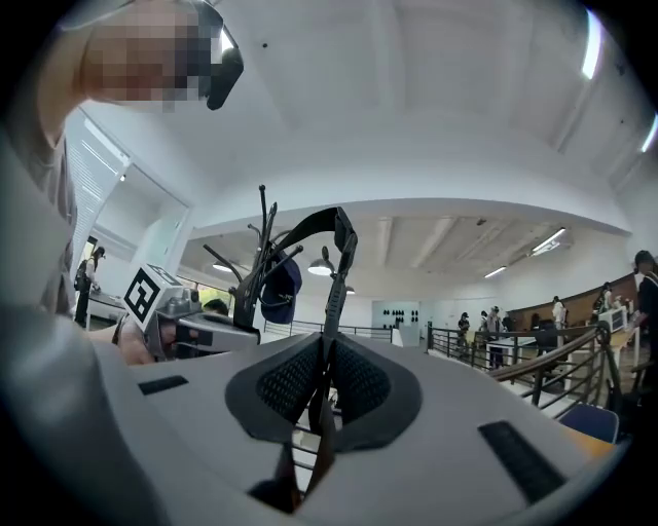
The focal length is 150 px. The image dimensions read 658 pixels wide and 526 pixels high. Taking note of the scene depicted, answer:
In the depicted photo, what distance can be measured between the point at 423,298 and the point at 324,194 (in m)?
5.49

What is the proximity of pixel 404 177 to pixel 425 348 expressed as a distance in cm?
648.7

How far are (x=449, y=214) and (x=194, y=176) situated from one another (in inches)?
112.98

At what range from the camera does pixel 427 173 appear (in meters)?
1.04

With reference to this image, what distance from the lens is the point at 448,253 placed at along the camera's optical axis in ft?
13.30

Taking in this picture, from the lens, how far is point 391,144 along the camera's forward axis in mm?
1293

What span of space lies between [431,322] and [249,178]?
23.332 ft

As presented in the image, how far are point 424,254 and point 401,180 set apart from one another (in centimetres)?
408.9

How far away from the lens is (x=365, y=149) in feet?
4.41

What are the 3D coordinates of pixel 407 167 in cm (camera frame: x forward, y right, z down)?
(111.1, 65.0, -77.0)

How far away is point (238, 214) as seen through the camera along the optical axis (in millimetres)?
1447

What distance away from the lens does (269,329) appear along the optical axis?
6.26 metres

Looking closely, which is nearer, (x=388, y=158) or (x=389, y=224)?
(x=388, y=158)

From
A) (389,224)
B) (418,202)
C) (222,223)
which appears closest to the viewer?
(418,202)

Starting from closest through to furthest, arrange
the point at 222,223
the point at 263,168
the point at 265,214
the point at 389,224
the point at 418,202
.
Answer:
the point at 265,214
the point at 418,202
the point at 222,223
the point at 263,168
the point at 389,224

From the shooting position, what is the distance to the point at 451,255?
411.7 cm

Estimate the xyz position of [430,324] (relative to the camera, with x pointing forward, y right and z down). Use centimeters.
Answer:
(527.5, 397.4, 255.6)

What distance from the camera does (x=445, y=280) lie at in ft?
16.56

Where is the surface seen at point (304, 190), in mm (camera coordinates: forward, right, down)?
(1291, -220, -610)

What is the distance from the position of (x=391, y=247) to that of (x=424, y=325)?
12.240 feet

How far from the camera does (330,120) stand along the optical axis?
5.489ft

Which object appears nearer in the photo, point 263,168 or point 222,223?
point 222,223

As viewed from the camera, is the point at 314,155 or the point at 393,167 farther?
the point at 314,155
